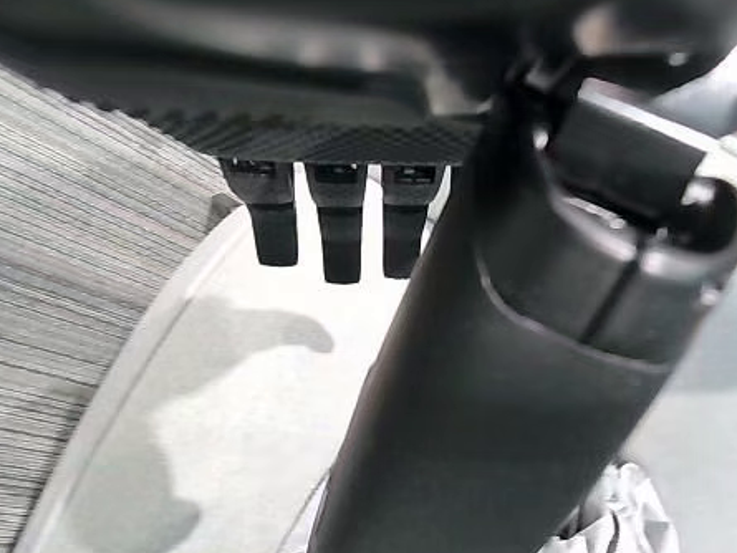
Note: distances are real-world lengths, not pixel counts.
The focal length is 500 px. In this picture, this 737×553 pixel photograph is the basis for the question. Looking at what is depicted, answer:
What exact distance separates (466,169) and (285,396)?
228 mm

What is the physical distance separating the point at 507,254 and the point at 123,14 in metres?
0.047

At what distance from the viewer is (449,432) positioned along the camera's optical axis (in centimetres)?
7.5

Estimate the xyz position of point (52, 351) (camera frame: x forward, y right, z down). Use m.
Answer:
(0.575, -0.359, 0.087)

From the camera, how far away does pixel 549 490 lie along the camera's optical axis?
0.251 ft

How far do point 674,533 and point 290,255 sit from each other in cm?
43.3

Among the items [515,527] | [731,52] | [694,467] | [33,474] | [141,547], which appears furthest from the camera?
[33,474]

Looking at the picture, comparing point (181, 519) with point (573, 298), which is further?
point (181, 519)

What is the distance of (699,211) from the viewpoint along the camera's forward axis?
0.061 metres

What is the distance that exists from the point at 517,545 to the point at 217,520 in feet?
0.698

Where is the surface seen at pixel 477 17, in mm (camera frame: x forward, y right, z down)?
(50, 10, -24)

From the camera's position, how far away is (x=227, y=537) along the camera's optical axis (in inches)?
9.99

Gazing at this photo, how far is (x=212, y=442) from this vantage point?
25.3 centimetres

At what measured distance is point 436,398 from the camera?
73 mm

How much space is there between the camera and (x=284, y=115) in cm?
6.2

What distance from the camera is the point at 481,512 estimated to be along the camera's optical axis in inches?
3.21

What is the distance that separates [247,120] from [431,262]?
30 mm

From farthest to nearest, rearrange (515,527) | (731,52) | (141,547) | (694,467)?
(694,467) > (141,547) > (515,527) > (731,52)

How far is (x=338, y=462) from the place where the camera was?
0.325 feet

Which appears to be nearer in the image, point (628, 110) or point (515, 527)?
point (628, 110)

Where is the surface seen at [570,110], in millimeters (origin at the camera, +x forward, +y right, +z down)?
(56, 22, -18)

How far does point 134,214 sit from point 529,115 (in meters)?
0.659

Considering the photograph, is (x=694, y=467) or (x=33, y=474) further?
(x=33, y=474)
